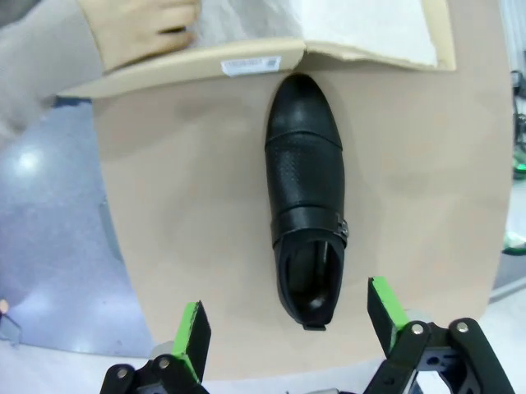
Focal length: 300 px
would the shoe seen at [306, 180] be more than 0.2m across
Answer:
no
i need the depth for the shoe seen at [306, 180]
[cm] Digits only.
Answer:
29.0
